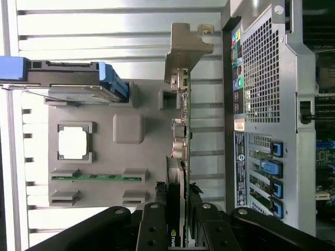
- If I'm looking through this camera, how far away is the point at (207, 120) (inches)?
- 14 inches, roughly.
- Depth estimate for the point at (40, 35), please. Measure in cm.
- It's 34 centimeters away.
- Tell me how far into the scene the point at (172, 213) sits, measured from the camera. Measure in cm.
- 13 centimeters, roughly.
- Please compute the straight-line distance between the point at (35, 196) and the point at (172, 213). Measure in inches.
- ~12 inches
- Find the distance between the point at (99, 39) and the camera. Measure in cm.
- About 34 centimeters.
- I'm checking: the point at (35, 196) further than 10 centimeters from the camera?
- Yes
